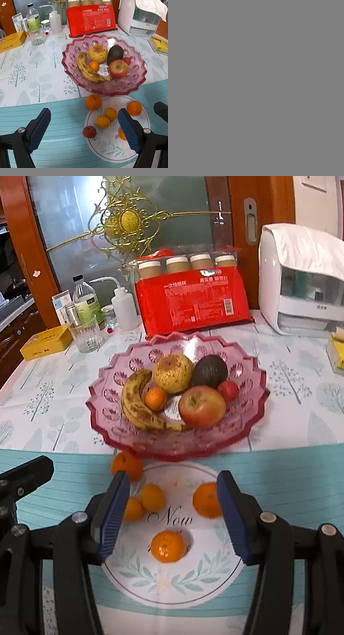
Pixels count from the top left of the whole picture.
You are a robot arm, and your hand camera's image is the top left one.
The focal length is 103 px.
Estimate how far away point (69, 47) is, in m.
0.34
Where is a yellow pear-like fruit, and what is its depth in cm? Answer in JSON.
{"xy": [98, 53], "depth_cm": 33.2}
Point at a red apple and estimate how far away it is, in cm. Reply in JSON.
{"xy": [118, 69], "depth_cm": 30.0}
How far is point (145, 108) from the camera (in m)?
0.28
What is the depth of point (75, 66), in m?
0.33
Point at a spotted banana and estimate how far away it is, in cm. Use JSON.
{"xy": [83, 68], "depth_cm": 30.3}
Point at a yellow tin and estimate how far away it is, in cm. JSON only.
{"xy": [10, 41], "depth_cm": 42.1}
